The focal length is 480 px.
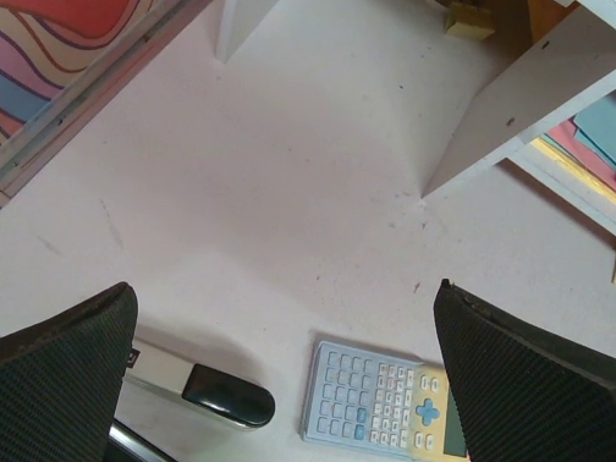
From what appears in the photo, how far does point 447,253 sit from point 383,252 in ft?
0.23

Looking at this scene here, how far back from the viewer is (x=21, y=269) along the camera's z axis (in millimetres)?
361

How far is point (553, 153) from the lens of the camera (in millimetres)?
372

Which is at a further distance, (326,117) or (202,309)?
(326,117)

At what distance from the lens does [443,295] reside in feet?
0.47

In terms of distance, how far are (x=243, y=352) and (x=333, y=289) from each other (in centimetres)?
9.7

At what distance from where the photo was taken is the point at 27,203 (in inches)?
14.82

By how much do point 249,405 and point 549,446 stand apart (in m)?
0.28

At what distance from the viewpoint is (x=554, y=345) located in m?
0.10

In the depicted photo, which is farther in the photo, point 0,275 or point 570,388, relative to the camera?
point 0,275

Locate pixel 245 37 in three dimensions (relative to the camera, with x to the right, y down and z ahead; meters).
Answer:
(-0.063, -0.192, 0.474)

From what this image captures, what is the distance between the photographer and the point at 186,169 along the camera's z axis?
0.42 m

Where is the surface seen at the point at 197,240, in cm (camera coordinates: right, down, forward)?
(-9.5, 0.8, 40.7)

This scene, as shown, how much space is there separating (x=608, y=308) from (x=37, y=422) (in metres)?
0.56

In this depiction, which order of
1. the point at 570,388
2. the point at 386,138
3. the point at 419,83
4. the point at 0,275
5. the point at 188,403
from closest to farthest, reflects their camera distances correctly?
the point at 570,388, the point at 188,403, the point at 0,275, the point at 386,138, the point at 419,83

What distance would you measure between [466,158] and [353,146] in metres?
0.11

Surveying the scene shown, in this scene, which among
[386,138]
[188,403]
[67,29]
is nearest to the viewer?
[188,403]

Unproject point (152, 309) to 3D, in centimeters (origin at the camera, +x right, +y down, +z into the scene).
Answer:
(-12.6, 6.3, 38.1)

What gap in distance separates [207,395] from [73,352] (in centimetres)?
24.1

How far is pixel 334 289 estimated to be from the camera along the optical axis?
0.43 m

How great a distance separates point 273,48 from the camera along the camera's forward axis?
48.5cm

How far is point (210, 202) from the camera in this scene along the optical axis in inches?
16.55

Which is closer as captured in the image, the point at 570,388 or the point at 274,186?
the point at 570,388
